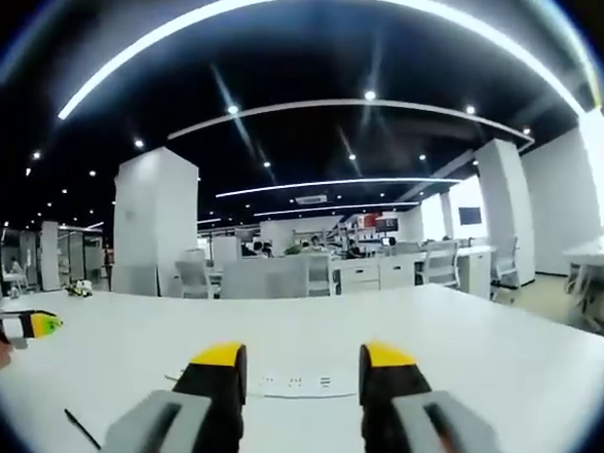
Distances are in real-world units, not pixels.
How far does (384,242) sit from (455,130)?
2940 millimetres

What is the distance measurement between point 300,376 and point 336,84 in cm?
292.8

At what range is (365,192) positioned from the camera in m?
4.816

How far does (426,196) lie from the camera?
5.007 meters

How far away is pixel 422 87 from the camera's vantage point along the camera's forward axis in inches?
84.41

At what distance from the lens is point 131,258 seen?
225.7 centimetres

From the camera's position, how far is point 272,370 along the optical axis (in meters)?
0.288

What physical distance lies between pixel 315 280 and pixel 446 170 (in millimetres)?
4602

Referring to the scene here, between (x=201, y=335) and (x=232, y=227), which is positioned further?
(x=232, y=227)

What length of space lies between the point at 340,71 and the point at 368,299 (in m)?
2.538

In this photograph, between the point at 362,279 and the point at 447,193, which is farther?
the point at 447,193

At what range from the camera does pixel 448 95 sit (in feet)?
6.982

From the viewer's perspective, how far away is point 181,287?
7.576 ft

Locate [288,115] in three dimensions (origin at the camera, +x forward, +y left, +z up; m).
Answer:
(2.925, 0.203, 1.663)

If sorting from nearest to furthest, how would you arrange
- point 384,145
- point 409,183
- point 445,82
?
1. point 445,82
2. point 384,145
3. point 409,183

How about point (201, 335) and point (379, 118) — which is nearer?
point (201, 335)

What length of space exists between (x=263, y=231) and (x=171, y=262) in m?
2.656

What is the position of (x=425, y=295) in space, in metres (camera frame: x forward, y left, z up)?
(0.631, -0.429, -0.231)

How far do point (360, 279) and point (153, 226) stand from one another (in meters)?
2.556

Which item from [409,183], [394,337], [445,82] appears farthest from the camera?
[409,183]

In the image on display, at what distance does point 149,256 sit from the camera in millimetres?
2255

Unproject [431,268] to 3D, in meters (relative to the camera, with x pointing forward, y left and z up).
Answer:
(1.989, -1.396, -0.430)

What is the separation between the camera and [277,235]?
498.4 centimetres
